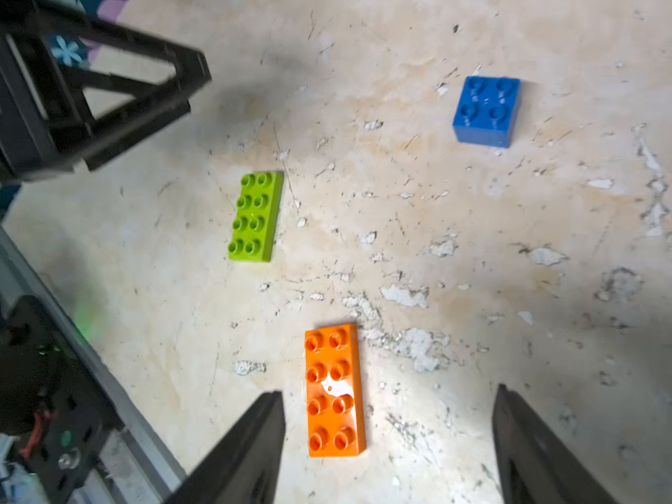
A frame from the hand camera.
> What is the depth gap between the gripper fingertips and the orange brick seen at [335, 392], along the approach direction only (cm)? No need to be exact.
Approximately 7 centimeters
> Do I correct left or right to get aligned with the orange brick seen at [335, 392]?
Left
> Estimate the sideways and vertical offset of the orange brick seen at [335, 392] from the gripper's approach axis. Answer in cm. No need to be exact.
Left 2 centimeters, then down 8 centimeters
